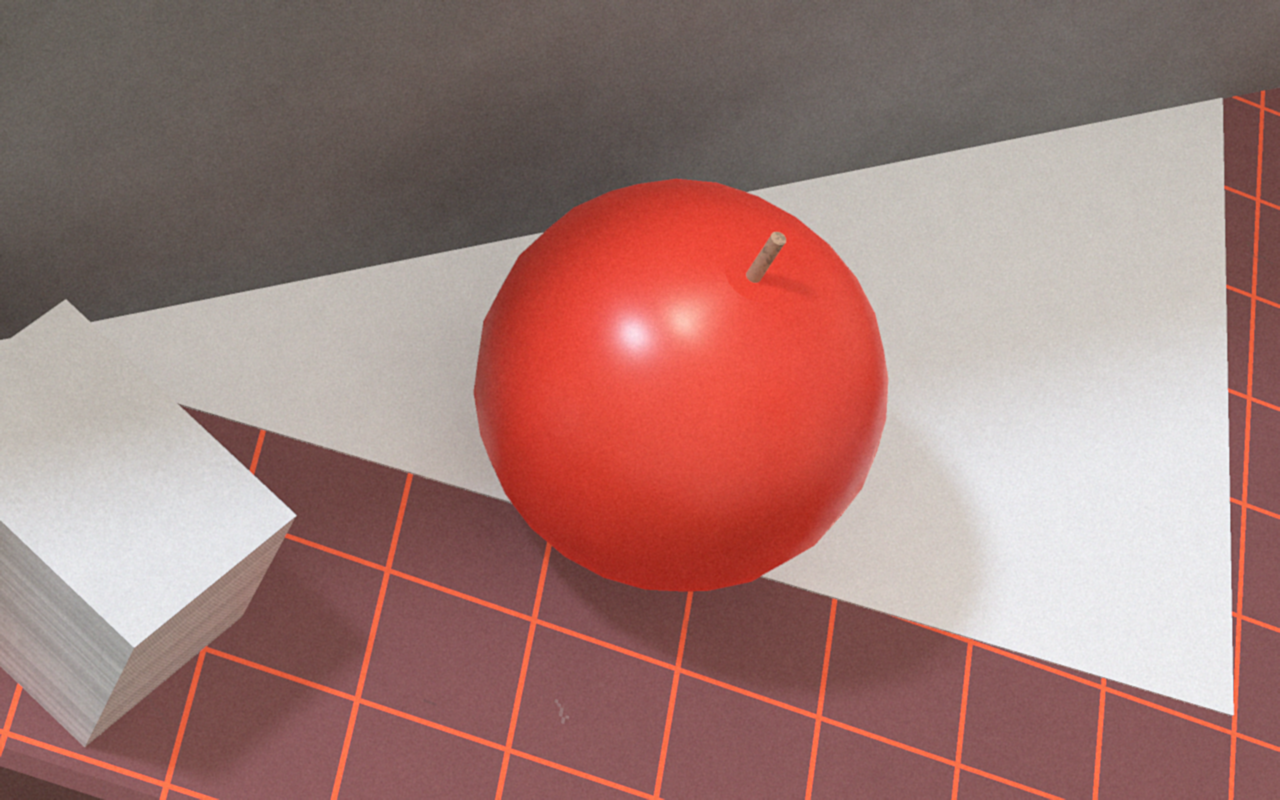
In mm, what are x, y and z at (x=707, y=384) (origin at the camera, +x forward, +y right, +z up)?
(532, 10, 2)

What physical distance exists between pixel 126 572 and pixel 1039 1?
8.30 inches

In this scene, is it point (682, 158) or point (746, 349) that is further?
point (682, 158)

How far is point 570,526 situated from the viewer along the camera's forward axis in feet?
1.79

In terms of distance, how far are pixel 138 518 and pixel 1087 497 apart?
0.625ft

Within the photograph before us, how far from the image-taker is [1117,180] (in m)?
0.67

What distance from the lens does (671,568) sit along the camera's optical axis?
1.795ft

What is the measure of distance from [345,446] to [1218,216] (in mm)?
198

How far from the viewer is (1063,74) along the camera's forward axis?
65.5 centimetres

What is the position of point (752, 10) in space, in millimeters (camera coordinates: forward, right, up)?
(579, 19, 65)

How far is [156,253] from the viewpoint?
21.96 inches

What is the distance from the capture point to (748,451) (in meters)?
0.53

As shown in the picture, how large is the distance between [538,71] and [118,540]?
10.9 cm

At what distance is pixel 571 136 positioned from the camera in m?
0.59

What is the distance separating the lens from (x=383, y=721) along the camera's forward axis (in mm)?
545

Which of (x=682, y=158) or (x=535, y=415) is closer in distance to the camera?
(x=535, y=415)

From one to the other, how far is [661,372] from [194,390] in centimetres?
8.4

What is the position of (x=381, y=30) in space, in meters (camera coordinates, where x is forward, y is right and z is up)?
(0.531, -0.039, 0.056)

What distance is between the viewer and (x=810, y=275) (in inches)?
21.53

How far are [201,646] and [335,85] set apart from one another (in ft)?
0.29

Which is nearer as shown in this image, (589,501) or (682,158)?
(589,501)
